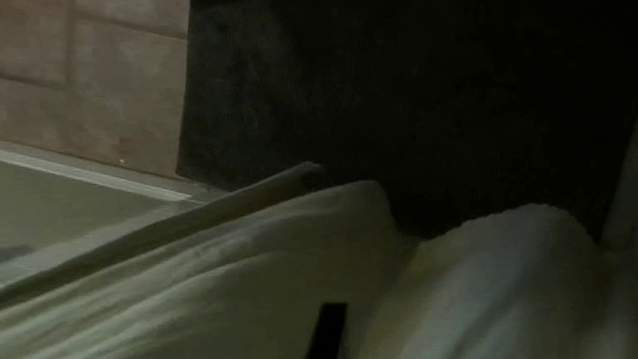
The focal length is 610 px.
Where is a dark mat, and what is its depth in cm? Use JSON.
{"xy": [406, 91], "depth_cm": 114.1}
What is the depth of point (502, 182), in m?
1.158
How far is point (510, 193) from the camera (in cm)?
116.1
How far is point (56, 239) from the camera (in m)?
0.906
